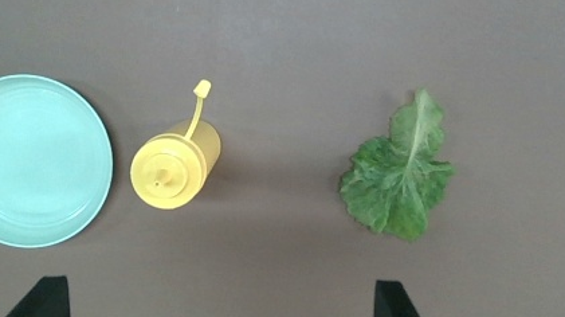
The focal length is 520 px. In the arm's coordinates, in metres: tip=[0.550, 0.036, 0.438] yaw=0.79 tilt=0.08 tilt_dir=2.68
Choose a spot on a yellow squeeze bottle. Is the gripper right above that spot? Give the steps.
Yellow squeeze bottle: at (172, 165)
Spot straight below the gripper: (258, 140)
Offset right in the picture: about -0.068 m
Offset up in the picture: about -0.001 m
Picture right, in the arm's axes = (cos(yaw), sin(yaw)) = (cos(0.79), sin(0.79)) = (0.704, 0.710)
Picture up, in the arm's axes = (-sin(yaw), cos(yaw)) = (-0.710, 0.704)
Move = offset right * picture right + offset up * picture up = -0.068 * (0.704, 0.710) + (-0.001) * (-0.710, 0.704) = (-0.047, -0.049) m
Goal = tip + move = (0.550, 0.036) + (-0.047, -0.049) = (0.503, -0.013) m
Distance to move = sqrt((-0.047)^2 + (-0.049)^2) = 0.068 m
Lined up (within 0.02 m)? 0.068 >= 0.02, so no
